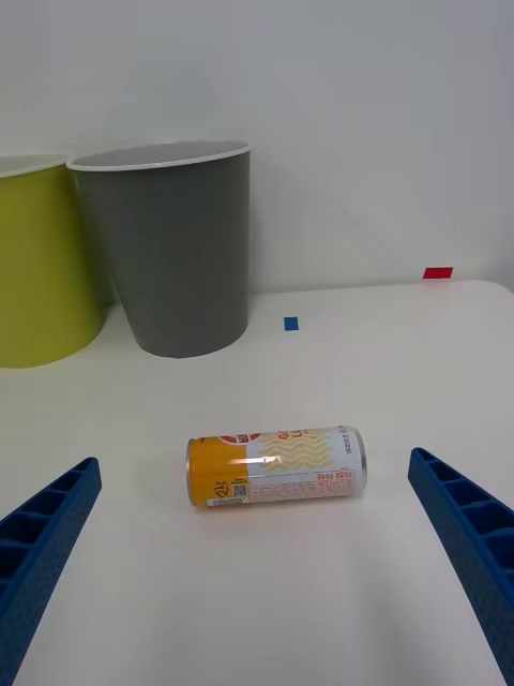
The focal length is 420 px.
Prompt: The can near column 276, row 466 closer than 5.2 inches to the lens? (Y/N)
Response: N

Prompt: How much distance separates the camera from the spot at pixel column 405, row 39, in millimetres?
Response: I'd say 503 millimetres.

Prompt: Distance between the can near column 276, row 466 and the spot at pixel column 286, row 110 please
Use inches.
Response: Just about 18.0 inches.

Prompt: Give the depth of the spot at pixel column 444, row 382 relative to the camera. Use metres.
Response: 0.451 metres.

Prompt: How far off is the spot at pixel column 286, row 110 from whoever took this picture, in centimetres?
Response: The camera is 54.2 centimetres from the spot at pixel column 286, row 110.

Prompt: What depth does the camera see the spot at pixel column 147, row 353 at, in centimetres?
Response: Somewhere near 54.2 centimetres.

